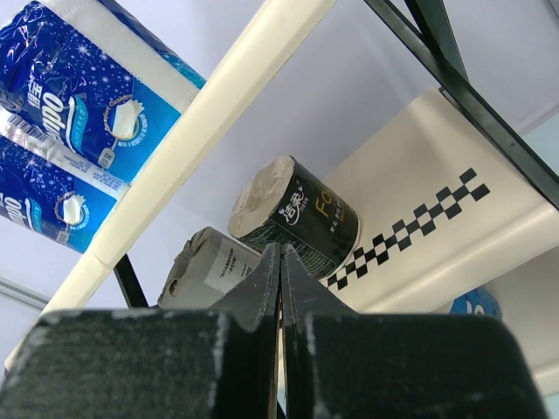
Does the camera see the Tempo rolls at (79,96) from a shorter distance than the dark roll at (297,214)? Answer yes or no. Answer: Yes.
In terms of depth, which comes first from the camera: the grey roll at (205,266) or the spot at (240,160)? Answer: grey roll at (205,266)
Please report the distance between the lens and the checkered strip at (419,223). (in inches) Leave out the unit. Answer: 11.5
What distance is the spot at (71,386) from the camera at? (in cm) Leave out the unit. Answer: 3.0
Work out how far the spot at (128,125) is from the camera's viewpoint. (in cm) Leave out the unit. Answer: 21.3
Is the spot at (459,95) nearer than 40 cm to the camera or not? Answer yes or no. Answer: Yes.
